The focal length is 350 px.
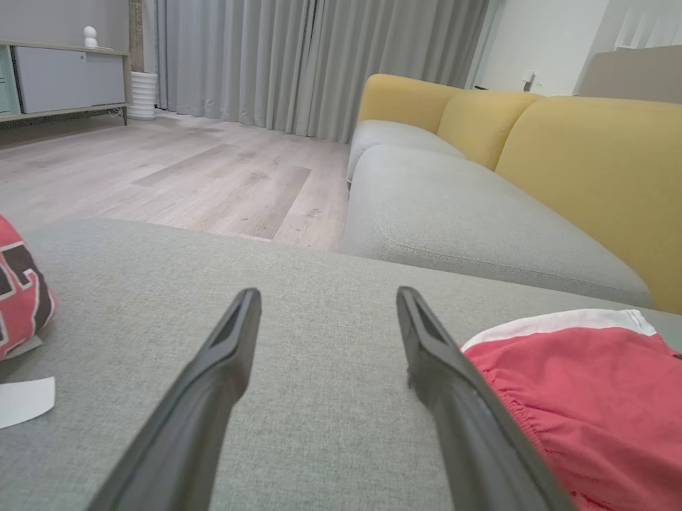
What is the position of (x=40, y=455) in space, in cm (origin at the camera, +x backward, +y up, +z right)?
(-16.0, -10.2, -15.2)

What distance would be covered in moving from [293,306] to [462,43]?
3.742 meters

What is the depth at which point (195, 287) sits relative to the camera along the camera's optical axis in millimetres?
306

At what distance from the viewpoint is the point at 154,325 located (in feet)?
0.835

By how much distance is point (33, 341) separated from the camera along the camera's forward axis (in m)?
0.214

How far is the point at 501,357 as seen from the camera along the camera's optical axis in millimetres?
232

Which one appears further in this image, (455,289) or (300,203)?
(300,203)

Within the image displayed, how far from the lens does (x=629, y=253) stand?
77.5 centimetres

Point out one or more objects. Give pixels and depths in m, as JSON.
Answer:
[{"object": "yellow-backed sofa", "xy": [618, 178], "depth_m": 0.865}, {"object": "shorts", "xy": [611, 397], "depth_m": 0.226}]

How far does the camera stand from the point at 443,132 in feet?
8.185

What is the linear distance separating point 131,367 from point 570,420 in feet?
0.848

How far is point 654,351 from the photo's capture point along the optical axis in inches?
11.71

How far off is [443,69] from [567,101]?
7.981 feet

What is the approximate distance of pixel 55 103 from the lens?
187.1 centimetres

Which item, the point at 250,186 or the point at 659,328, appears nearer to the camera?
the point at 659,328

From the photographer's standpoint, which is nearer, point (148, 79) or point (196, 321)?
point (196, 321)

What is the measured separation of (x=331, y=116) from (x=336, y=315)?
353.7cm

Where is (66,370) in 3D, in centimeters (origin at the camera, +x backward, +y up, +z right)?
(-20.5, -7.3, -17.3)
